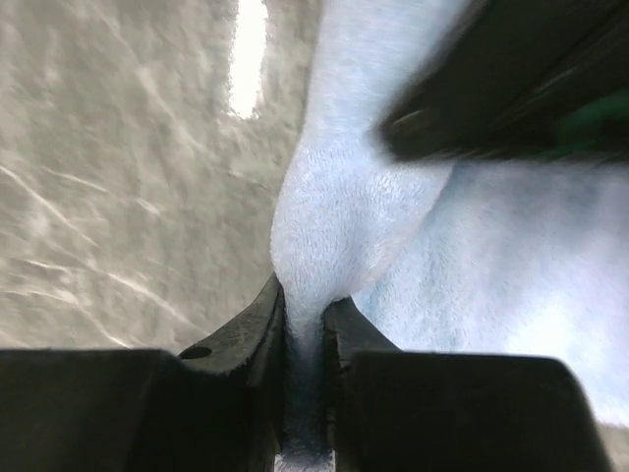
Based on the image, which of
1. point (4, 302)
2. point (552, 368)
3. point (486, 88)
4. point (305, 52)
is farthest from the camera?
point (4, 302)

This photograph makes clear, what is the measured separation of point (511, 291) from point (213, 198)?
0.131 m

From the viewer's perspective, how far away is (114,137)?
0.159m

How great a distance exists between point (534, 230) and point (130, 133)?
0.559 ft

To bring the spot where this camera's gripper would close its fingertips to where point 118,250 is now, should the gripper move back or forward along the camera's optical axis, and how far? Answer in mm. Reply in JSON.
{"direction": "forward", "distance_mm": 20}

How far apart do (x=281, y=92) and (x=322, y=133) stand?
0.036m

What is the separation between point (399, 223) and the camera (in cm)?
13.2

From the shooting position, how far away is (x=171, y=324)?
6.89 inches

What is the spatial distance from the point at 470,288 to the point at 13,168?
20.1 cm

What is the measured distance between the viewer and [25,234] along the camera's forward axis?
169 mm

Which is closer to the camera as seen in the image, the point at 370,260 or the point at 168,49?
the point at 370,260

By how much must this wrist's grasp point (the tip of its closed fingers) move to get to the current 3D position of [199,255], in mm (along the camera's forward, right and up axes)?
(19, -49, 9)

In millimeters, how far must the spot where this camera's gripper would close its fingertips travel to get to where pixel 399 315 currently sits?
45

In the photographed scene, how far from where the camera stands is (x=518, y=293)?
0.529ft

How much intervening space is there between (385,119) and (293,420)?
0.292 feet

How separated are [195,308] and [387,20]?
0.138 m

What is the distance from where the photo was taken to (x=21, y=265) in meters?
0.172

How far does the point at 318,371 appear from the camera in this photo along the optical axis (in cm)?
10.8

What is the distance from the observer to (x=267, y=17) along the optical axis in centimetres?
14.8

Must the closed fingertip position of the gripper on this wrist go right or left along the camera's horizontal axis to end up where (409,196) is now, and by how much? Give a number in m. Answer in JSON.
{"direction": "right", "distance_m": 0.034}

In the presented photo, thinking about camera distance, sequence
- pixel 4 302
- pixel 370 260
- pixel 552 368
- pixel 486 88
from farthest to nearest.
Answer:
pixel 4 302
pixel 370 260
pixel 486 88
pixel 552 368

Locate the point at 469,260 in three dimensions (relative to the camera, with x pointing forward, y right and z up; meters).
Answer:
(0.159, 0.061, -0.011)

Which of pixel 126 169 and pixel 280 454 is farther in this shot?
pixel 126 169

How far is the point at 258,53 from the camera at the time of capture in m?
0.151

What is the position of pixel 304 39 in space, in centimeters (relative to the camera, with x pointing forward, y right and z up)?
(14.9, -0.7, 7.5)

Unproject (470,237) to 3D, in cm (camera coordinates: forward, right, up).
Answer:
(15.7, 6.0, -0.1)

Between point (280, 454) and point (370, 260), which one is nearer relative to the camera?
point (280, 454)
